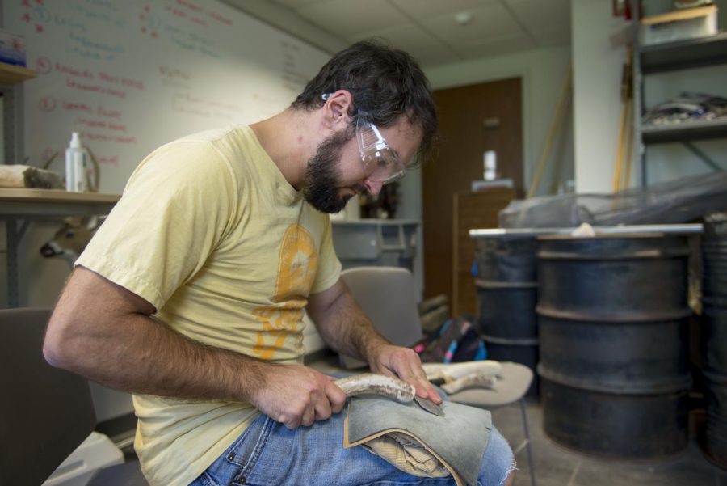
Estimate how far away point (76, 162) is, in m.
2.139
